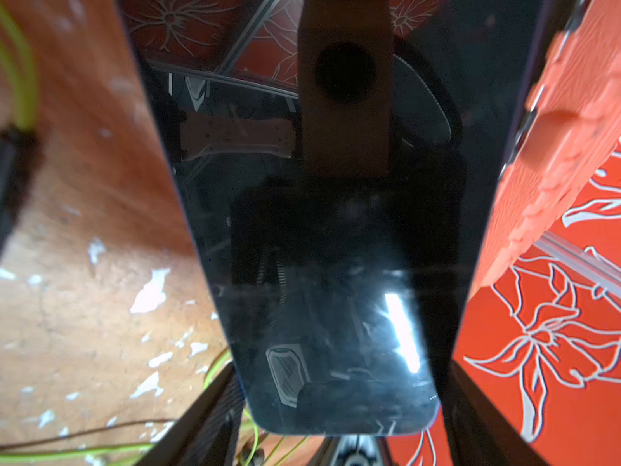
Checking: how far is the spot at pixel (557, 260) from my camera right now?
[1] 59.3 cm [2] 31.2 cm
1
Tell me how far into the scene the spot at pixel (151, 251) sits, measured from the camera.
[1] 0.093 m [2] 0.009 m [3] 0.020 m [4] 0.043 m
1
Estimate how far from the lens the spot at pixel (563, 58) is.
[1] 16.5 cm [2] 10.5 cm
2
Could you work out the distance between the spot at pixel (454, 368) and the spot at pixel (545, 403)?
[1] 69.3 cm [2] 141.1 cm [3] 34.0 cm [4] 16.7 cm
1
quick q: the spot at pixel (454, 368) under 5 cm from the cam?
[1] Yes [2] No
2
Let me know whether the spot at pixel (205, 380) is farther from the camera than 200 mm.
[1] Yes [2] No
2
